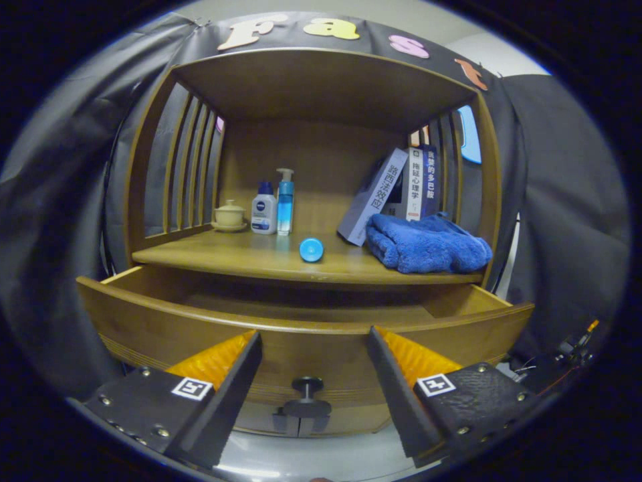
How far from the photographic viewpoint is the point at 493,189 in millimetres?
255

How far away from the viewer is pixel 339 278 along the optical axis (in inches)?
10.00

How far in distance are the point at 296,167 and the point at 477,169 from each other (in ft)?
2.15

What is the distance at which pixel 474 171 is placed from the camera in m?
0.62

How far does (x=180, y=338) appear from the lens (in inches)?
5.51

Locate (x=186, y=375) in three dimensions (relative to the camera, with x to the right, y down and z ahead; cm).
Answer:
(-6.5, 7.4, 7.1)

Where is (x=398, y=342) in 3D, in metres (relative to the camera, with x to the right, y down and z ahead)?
(0.050, 0.073, 0.118)

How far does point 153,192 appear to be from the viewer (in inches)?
20.40

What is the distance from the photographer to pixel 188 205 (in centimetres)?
41.8

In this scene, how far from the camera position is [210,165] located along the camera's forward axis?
1.676 ft

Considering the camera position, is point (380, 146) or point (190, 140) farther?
point (380, 146)

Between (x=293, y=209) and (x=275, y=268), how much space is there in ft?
1.20

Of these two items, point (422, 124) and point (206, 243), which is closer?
point (206, 243)

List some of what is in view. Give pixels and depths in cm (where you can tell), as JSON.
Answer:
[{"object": "clear blue pump bottle", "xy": [285, 201]}, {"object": "wooden cabinet", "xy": [150, 167]}, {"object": "drawer", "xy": [305, 321]}, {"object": "counter", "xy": [230, 258], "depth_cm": 28.2}, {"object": "saucer", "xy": [230, 229], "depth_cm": 48.6}, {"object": "folded blue towel", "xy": [425, 245], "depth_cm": 26.0}]

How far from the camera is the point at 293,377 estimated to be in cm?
14.9

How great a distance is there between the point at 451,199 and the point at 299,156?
409mm

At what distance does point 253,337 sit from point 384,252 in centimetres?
22.6

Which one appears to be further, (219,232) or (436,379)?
(219,232)
